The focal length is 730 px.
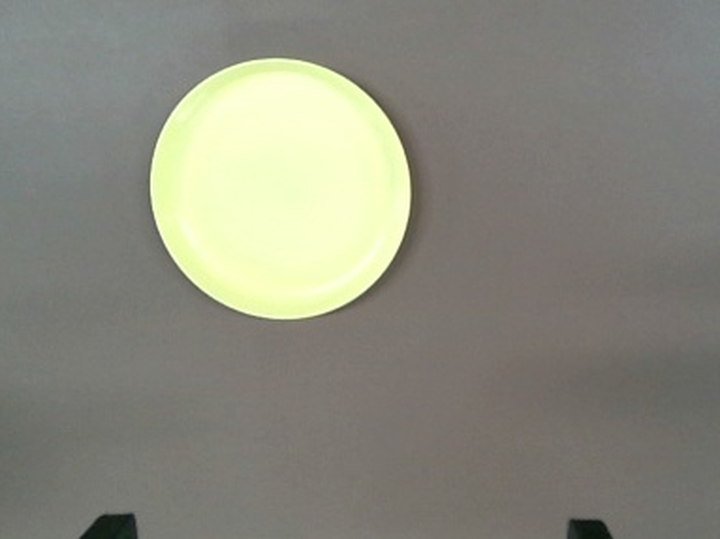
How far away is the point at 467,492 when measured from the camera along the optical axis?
568 mm

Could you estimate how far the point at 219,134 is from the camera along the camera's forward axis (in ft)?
1.723

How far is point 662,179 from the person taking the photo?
1.670 ft

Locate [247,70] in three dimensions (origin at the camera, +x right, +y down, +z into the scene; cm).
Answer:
(-7.7, -13.8, 51.0)

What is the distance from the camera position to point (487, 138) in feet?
1.688

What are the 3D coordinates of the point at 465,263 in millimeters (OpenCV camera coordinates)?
(78, -4, 533)

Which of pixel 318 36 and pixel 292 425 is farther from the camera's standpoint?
pixel 292 425

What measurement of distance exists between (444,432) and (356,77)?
0.274m

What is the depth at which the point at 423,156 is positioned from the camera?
0.521 m

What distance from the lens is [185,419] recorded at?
1.888 ft

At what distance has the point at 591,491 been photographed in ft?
1.835

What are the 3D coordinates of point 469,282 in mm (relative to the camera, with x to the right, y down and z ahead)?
(81, 10, 536)

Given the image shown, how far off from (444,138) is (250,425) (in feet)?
0.869

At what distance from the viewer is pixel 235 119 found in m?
0.522

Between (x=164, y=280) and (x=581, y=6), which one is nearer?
(x=581, y=6)

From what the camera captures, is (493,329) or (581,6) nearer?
(581,6)

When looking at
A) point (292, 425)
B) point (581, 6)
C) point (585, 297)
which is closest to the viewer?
point (581, 6)

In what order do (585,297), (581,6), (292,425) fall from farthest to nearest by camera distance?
(292,425)
(585,297)
(581,6)

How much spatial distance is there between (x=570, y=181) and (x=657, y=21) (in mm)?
123

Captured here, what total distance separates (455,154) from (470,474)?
0.248 metres

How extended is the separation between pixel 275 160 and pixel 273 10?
104 mm

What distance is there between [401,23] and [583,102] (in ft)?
0.457

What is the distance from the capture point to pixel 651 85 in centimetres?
49.7
